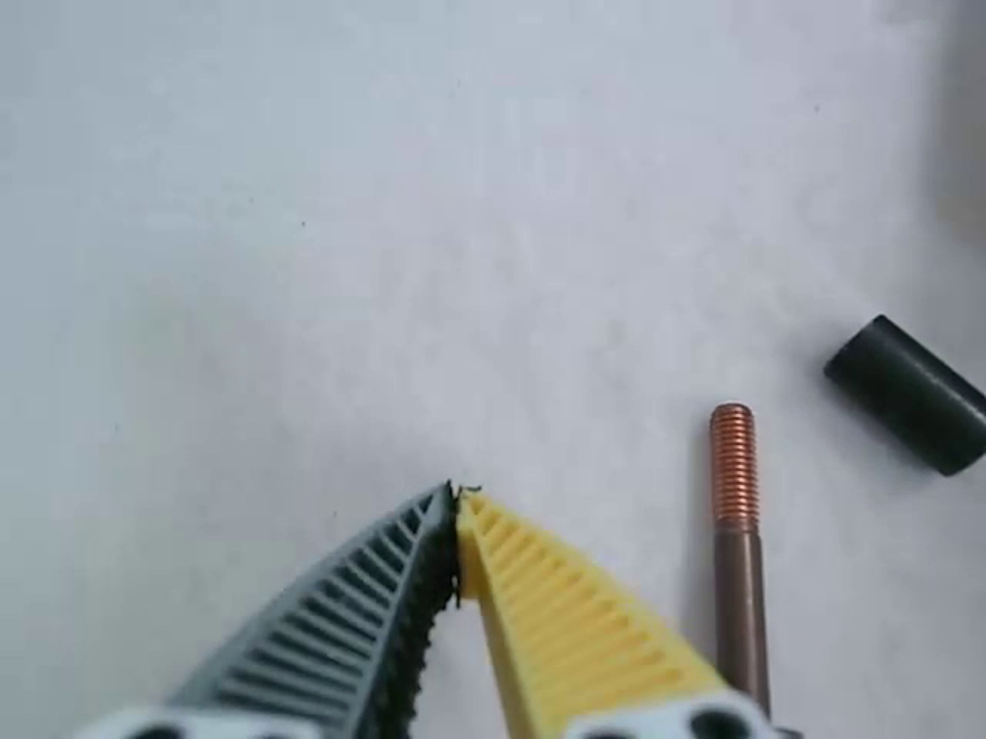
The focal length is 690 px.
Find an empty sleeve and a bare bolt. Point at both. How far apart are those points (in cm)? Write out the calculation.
Empty sleeve: pixel (908, 393), depth ≈ 16.7 cm
Bare bolt: pixel (738, 539), depth ≈ 16.4 cm
Difference across the image ≈ 5.4 cm
Depth difference = 16.7 - 16.4 = 0.3 cm
Distance = √(difference across the image² + depth difference²) = √(5.4² + 0.3²) = 5.4 cm
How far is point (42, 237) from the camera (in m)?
0.257
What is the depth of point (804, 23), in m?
0.222
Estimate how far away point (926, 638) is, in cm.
15.3
